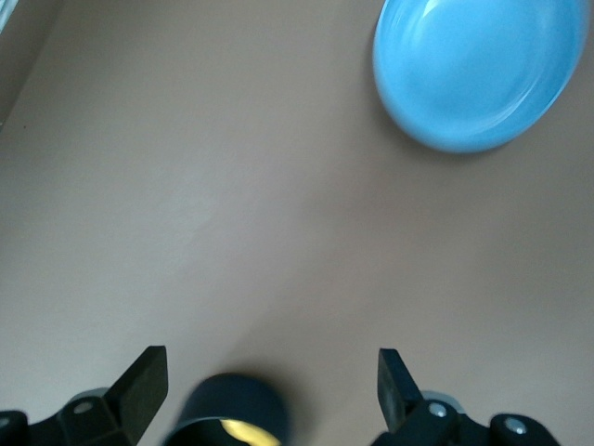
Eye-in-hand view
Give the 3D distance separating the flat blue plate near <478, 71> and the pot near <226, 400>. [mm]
471
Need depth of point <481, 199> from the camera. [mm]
415
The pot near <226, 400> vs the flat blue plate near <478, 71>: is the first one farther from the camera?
yes
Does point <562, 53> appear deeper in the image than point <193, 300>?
no
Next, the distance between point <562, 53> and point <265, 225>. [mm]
357
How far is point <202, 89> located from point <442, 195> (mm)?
298
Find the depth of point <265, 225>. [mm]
436
